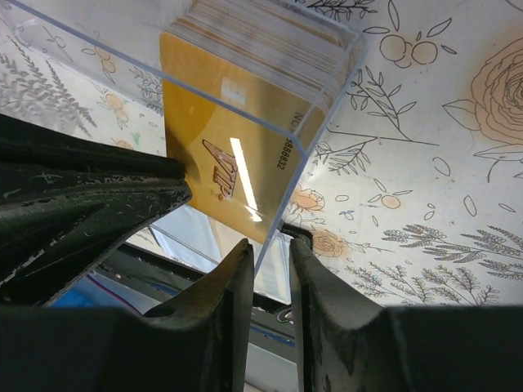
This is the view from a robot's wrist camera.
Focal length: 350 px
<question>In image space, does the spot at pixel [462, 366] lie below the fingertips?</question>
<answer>Yes.</answer>
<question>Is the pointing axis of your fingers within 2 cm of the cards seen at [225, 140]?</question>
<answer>no</answer>
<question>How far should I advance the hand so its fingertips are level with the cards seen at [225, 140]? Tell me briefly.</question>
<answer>1.3 cm or so.</answer>
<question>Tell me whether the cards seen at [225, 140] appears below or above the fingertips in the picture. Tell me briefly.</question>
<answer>In the picture, the cards seen at [225, 140] is above the fingertips.</answer>
